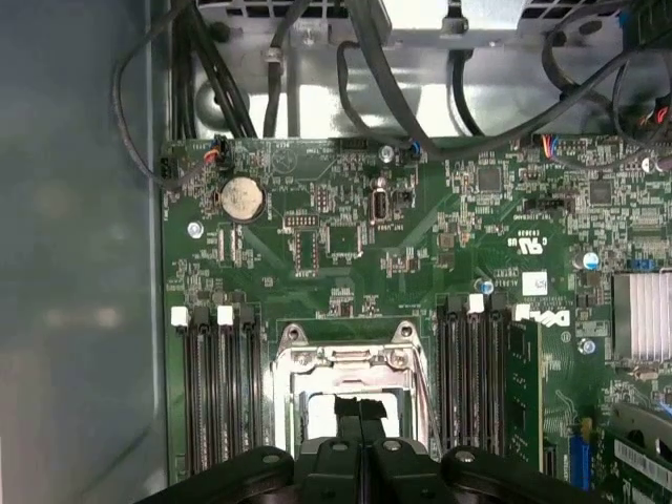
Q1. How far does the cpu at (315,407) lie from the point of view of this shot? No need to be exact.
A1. 199 millimeters

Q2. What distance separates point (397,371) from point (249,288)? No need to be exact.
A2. 83 millimeters

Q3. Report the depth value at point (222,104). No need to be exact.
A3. 214 millimeters

